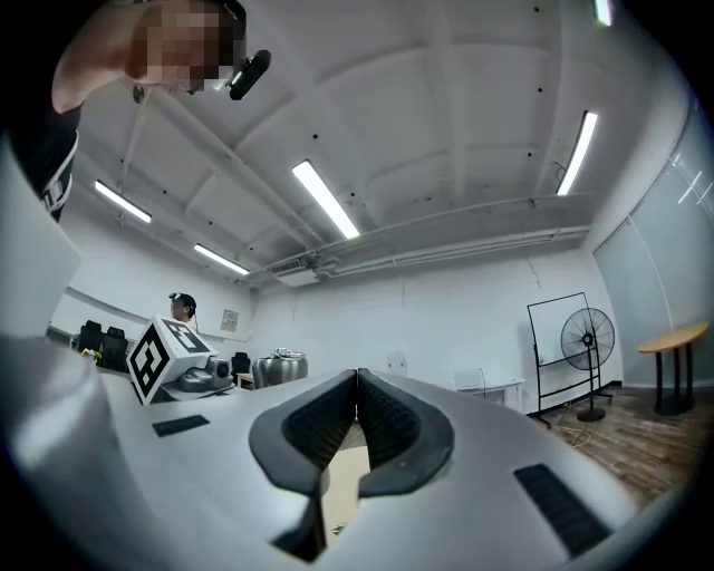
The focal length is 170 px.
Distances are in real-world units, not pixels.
Q1. Distance between pixel (240, 168) and pixel (510, 329) please
Tell me briefly.
A1. 4.6 m

Q2. Estimate the true distance between the ceiling strip lights near (326, 200) and pixel (354, 270). Tell me briefly. It may not be in the frame, in which case answer "skip".
A2. That's roughly 1.5 m.

